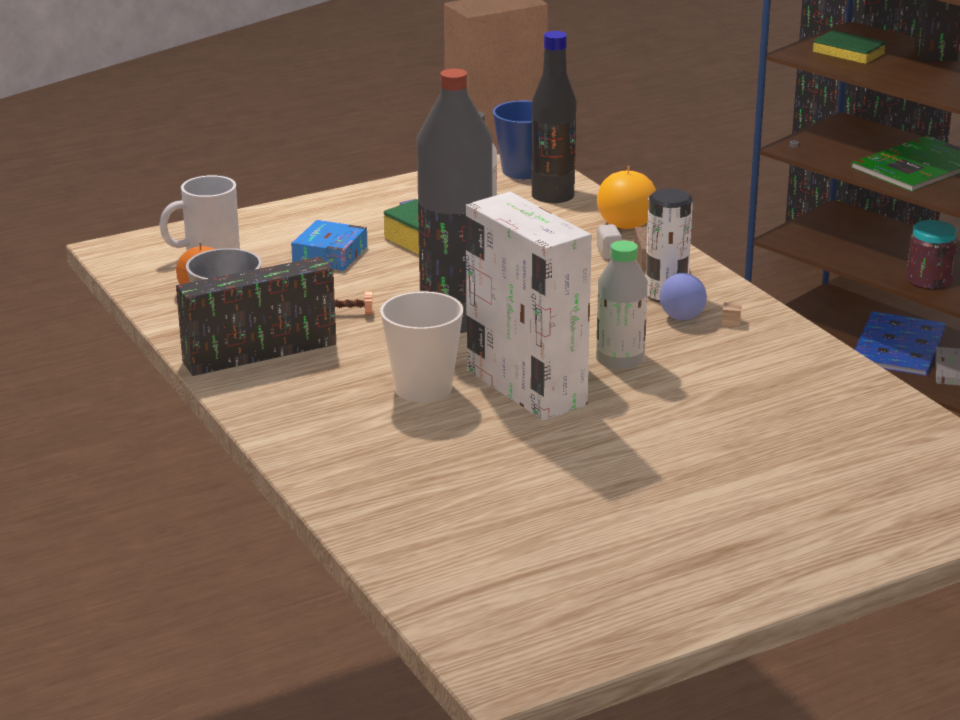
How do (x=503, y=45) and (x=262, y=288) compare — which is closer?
(x=262, y=288)

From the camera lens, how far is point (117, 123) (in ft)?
16.322

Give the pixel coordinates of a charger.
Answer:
[606, 238]

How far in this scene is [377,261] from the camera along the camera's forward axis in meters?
2.488

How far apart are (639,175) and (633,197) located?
39 mm

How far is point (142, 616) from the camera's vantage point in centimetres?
306.1

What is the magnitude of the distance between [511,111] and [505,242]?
2.309 feet

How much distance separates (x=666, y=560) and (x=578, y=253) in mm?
362

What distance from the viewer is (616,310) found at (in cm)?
219.3

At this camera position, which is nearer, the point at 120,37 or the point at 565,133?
the point at 565,133

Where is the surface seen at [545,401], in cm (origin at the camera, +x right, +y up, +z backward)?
(7.2, -4.5, -211.0)

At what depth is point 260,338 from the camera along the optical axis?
2.233 m

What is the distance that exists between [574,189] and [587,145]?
2.185 meters

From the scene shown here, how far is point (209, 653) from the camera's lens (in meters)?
2.975

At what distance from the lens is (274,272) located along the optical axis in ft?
7.301

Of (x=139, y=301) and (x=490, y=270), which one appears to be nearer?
(x=490, y=270)

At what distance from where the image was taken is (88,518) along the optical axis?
3315 mm

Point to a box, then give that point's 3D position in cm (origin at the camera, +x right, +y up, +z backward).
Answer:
(256, 315), at (-25.7, 5.1, -221.7)

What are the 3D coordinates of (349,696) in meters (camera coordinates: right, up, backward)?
(-0.195, -0.502, -2.880)
